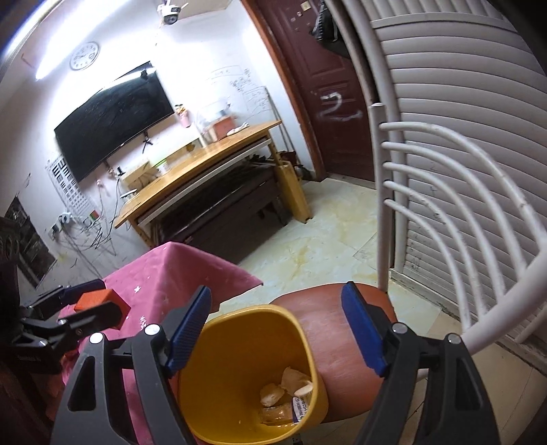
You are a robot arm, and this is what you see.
How far off is the spot at pixel (x=314, y=240) from whoever took this picture?
About 137.2 cm.
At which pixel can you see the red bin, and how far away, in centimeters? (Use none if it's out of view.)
none
What's the camera depth reading for the red-brown chair seat? (Use none if it's out of view.)
The depth is 43.8 cm.
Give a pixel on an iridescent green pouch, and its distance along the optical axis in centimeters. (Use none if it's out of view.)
none
Where in the image can you see the bin? (Use none if it's out of view.)
(x=246, y=369)
what's the gap in depth from the spot at pixel (x=180, y=383) to the spot at pixel (x=288, y=339)
Something like 10.8 cm.
